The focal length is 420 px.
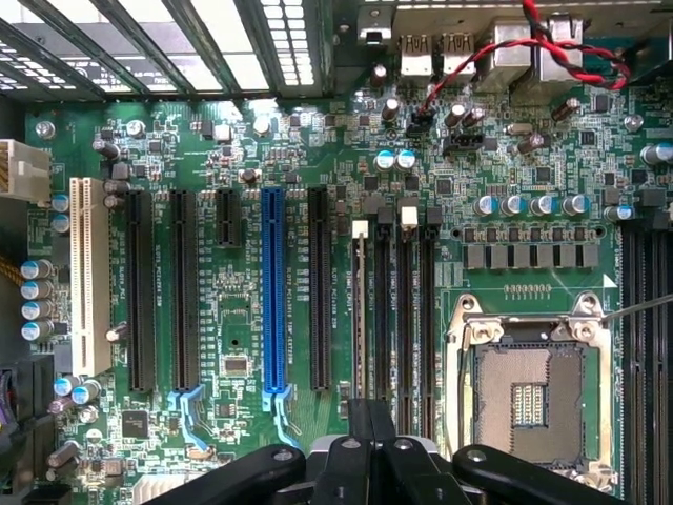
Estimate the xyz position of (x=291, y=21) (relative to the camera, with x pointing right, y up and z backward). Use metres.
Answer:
(-0.014, 0.073, -0.128)

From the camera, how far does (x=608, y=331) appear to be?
0.618 feet

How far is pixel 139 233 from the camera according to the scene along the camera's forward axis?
0.182m

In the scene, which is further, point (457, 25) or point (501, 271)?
point (501, 271)

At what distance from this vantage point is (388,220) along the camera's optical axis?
0.564 ft

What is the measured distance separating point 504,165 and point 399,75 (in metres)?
0.063

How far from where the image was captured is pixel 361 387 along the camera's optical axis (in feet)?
0.620

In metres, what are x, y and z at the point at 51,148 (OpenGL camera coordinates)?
(-0.132, 0.050, -0.190)

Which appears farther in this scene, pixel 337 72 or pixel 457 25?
pixel 337 72

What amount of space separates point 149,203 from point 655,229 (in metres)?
0.222

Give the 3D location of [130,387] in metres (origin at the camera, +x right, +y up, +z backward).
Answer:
(-0.091, -0.058, -0.183)

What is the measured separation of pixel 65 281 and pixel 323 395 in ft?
0.426

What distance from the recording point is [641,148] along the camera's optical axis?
0.622ft

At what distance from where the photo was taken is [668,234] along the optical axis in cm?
18.6

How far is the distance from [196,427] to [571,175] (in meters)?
0.210

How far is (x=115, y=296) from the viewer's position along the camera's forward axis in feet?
0.624

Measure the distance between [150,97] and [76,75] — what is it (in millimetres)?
30

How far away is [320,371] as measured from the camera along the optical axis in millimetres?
187

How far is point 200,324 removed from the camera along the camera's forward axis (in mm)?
192

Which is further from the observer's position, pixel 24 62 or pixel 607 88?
pixel 607 88

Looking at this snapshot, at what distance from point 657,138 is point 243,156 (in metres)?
0.192
